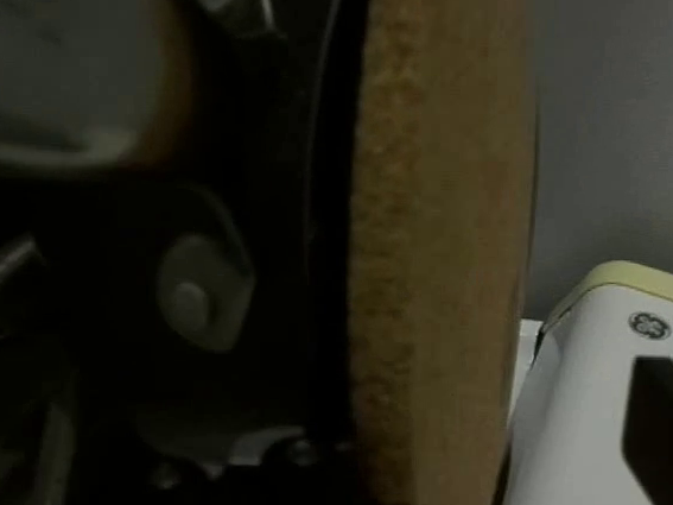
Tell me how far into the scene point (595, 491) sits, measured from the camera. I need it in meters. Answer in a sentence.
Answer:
Point (595, 491) sits about 0.317 m away.
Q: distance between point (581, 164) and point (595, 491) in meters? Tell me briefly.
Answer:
0.169 m or so.
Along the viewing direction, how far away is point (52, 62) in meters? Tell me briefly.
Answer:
Around 0.074 m.
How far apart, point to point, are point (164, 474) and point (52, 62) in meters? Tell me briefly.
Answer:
0.060 m or so.
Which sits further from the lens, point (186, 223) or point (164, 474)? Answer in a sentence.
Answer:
Point (186, 223), it's more distant.
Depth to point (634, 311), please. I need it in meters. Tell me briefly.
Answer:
About 0.385 m.
